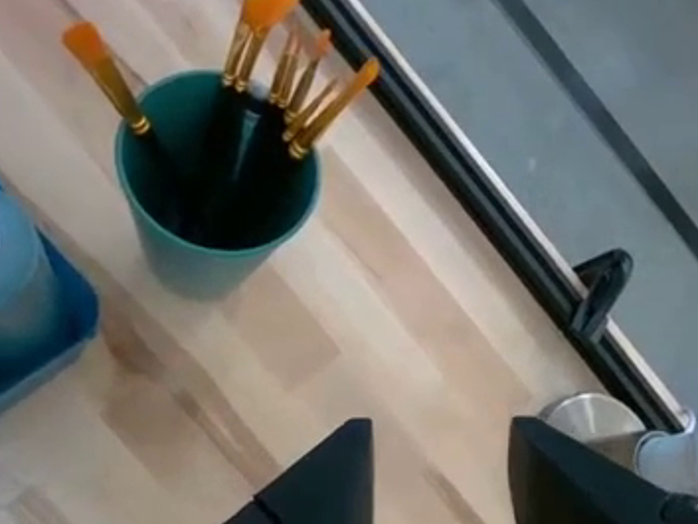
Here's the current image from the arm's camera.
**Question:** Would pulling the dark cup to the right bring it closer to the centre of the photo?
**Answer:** yes

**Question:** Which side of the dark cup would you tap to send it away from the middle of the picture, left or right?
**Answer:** right

